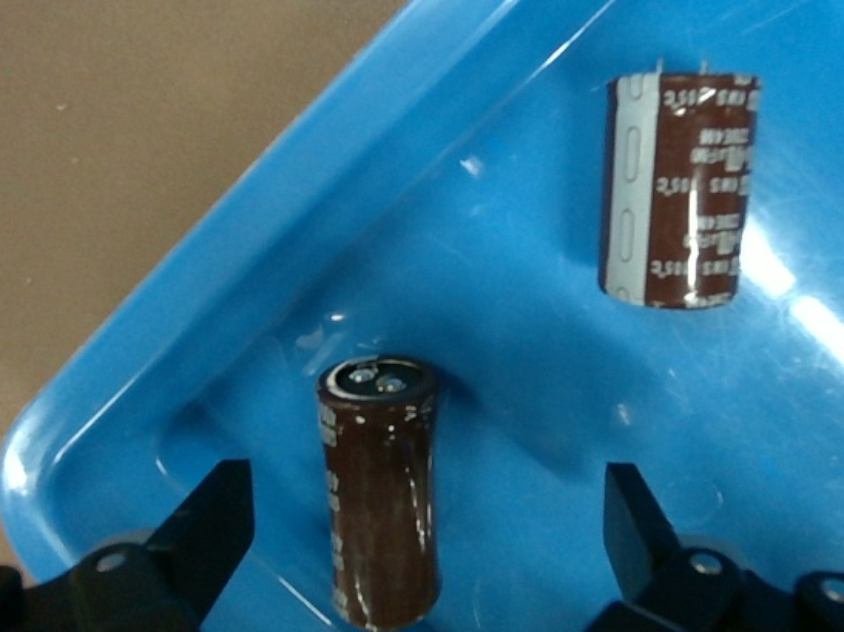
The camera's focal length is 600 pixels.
The lateral and vertical move bringing the gripper in line with the tray located at <431, 124> is 0.00 meters right and 0.10 meters up.
Looking through the camera, the tray located at <431, 124> is about 0.13 meters away.
